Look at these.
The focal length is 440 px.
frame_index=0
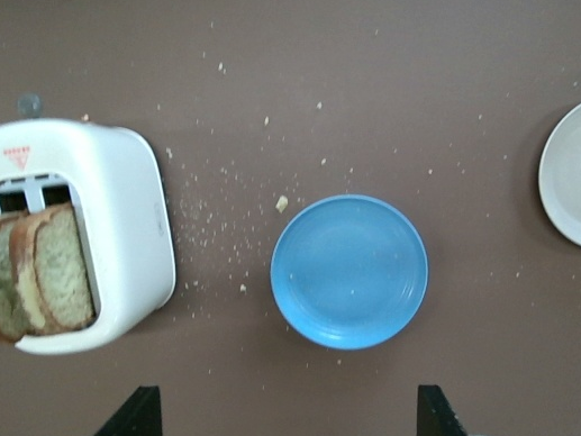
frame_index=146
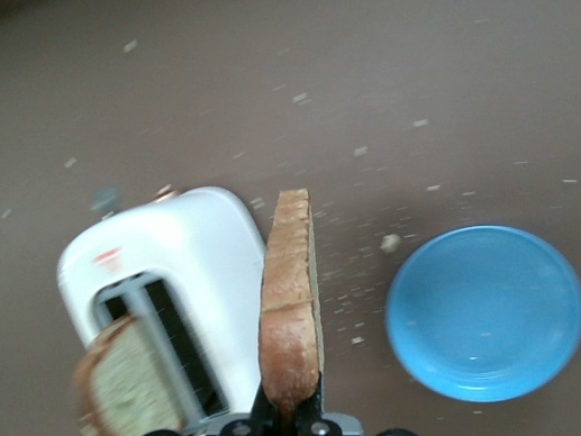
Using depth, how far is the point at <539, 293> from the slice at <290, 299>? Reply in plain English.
Straight line: 40.8 cm.

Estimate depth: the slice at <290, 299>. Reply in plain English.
Depth: 13.7 cm.

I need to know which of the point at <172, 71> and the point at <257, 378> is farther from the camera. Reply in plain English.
I think the point at <172, 71>.

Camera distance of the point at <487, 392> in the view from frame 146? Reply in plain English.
The depth is 45.9 cm.

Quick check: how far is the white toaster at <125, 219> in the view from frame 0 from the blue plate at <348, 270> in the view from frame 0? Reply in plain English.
Roughly 27.6 cm in a straight line.

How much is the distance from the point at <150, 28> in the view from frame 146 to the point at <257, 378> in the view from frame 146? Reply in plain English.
They're about 38.6 cm apart.

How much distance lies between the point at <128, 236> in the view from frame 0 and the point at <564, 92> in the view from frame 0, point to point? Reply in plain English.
The distance is about 54.1 cm.

